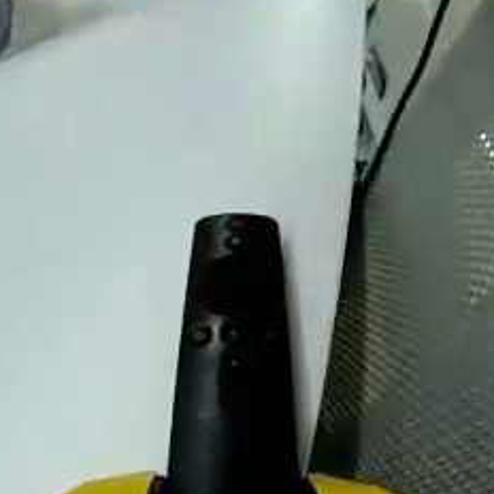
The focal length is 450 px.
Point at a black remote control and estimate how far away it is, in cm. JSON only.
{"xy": [231, 492], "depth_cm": 10.1}
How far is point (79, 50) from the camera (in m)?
0.46
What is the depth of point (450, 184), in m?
0.16
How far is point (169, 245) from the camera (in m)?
0.20
